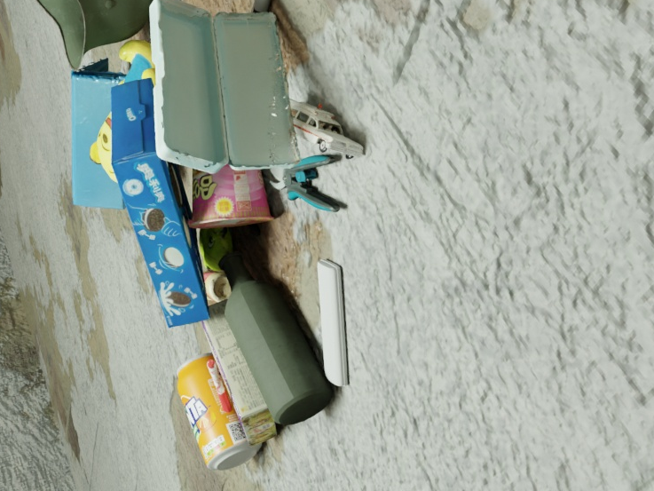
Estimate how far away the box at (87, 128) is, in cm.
131.6
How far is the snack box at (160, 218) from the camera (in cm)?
96.9
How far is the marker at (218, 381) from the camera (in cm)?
100.3
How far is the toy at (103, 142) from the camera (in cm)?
115.6
